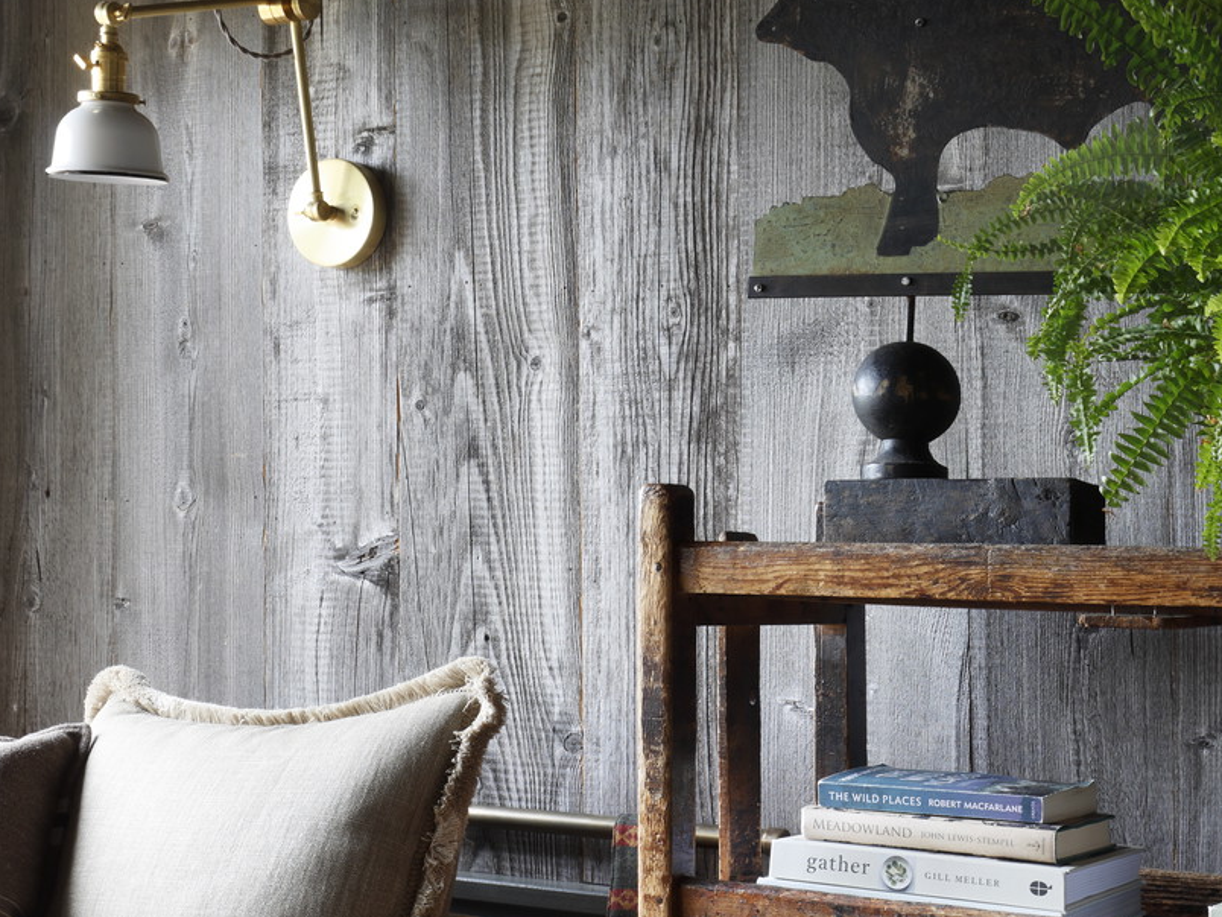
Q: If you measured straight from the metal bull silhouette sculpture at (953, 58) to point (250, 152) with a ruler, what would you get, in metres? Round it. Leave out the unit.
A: 0.9
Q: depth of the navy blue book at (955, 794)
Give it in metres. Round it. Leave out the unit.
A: 2.0
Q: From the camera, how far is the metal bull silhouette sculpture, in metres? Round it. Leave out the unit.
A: 2.4
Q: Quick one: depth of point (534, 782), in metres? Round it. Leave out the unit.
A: 2.7
